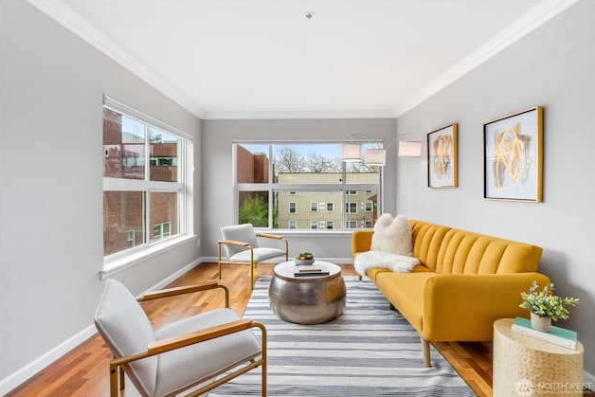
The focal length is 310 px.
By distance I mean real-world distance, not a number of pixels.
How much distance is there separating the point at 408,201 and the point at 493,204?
75.5 inches

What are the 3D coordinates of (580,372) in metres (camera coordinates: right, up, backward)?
(1.42, -0.88, -1.56)

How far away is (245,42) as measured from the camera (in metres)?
2.75

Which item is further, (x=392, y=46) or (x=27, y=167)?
(x=392, y=46)

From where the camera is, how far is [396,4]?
7.16 ft

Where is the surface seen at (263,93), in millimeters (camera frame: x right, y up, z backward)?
(-446, 1399, -4171)

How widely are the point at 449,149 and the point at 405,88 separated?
105cm

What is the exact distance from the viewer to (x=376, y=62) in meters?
3.16

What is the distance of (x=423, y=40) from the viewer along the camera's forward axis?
2.70 metres

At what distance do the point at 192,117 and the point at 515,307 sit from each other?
4.62 metres

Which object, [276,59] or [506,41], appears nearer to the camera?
[506,41]

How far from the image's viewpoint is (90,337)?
260 cm

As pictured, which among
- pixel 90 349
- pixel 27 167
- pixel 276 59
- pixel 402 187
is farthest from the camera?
pixel 402 187

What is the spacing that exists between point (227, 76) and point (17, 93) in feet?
6.59

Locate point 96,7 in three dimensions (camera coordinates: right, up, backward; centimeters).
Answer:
(-143, 136, -223)

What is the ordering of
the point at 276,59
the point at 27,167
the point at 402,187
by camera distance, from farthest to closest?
the point at 402,187 → the point at 276,59 → the point at 27,167

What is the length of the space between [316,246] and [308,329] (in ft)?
8.30

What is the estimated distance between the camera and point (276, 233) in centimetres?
526

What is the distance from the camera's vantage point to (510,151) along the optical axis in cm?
254

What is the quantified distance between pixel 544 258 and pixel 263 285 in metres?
2.88

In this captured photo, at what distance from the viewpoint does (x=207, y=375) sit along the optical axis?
4.95 ft

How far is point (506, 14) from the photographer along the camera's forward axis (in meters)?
2.32
